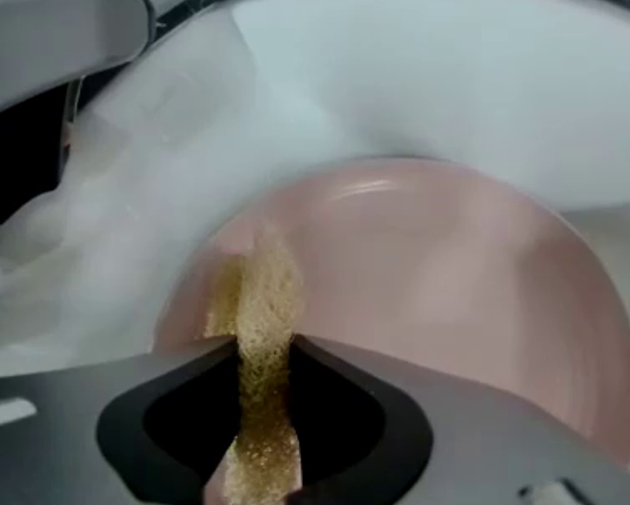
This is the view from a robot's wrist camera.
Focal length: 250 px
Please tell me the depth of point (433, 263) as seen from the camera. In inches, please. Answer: Point (433, 263) sits about 6.3 in away.
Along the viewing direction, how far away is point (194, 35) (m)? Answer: It's roughly 0.136 m from the lens.
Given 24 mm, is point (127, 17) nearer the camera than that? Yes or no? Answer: No
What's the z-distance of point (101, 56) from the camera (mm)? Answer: 42 mm, roughly.
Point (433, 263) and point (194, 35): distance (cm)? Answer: Around 24.2 cm.
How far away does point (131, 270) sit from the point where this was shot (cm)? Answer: The camera is 14.4 cm from point (131, 270).
